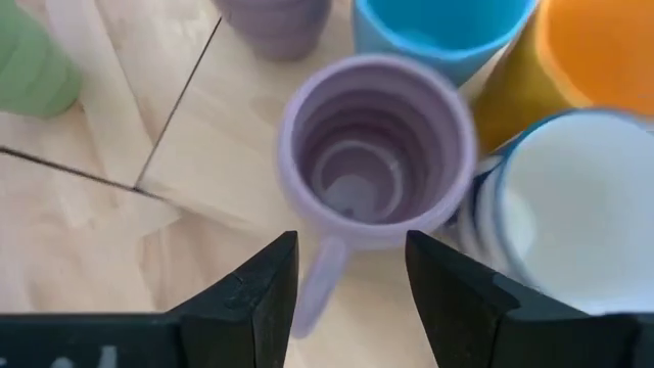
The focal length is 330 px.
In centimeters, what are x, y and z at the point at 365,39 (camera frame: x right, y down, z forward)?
(2.1, -7.6, 17.2)

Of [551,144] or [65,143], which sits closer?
[551,144]

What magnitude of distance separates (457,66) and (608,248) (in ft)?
0.321

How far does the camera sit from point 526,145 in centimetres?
13.3

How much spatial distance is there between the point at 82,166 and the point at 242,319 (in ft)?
1.049

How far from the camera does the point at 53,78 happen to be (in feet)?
0.901

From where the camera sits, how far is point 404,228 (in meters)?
0.132

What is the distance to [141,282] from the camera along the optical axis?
0.906ft

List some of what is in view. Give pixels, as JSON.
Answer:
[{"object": "mug", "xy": [376, 163]}]

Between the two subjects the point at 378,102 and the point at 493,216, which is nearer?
the point at 493,216

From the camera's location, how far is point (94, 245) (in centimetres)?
28.3

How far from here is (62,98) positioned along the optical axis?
29.3cm

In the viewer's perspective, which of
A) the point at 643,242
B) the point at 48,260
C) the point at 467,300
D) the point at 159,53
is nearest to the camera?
the point at 467,300

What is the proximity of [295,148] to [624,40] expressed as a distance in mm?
191

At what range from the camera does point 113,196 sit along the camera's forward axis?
0.291 m

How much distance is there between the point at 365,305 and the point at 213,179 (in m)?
0.156

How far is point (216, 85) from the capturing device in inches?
10.01

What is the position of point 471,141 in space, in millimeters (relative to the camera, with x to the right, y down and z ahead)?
(61, -19, 138)
